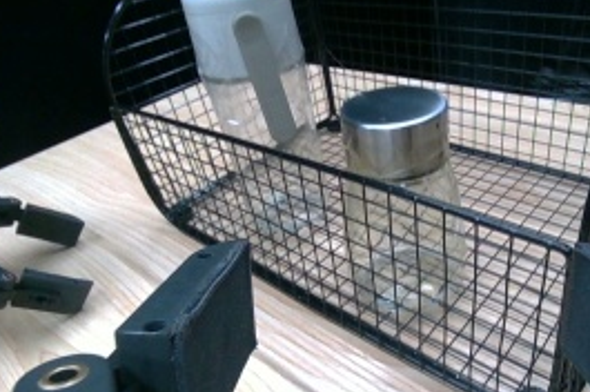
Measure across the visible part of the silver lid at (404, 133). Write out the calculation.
Real size: about 4.6 cm
Edge pixels: (343, 133), (446, 133)
Apparent size = 446 - 343 = 103 px
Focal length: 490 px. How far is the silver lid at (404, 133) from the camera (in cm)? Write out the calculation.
Distance from the camera = focal length * real size / apparent size = 490 * 4.6 / 103 = 21.9 cm
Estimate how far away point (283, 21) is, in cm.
26.4
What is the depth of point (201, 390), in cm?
7.2
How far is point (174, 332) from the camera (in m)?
0.064
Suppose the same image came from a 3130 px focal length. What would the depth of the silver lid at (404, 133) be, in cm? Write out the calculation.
Distance from the camera = focal length * real size / apparent size = 3130 * 4.6 / 103 = 139.8 cm
